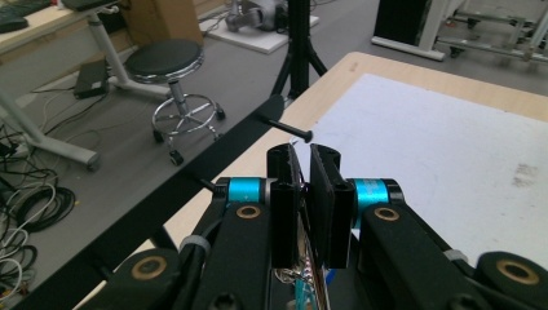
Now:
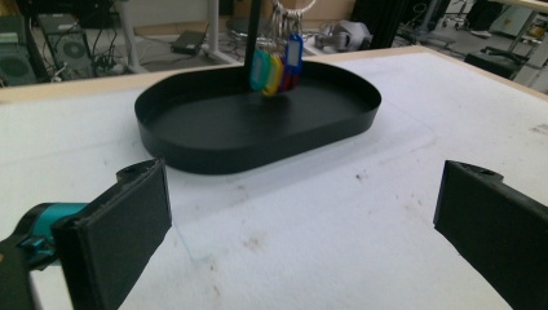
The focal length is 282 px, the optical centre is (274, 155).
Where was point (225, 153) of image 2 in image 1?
out of view
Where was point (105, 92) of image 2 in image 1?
out of view
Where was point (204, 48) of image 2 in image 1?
[113, 82]
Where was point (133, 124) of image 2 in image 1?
out of view
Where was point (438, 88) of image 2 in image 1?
[402, 149]
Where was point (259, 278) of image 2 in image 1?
out of view
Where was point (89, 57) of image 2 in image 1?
out of view
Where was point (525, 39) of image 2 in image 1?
out of view
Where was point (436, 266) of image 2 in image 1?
out of view
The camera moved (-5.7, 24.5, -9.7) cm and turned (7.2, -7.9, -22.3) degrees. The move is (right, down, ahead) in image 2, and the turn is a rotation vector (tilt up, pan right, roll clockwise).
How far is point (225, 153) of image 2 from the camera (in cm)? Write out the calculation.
In image 1: out of view, so can't triangulate
Depth ≈ 23.6 cm
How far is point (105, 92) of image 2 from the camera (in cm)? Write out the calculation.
In image 1: out of view, so can't triangulate
Depth ≈ 33.7 cm
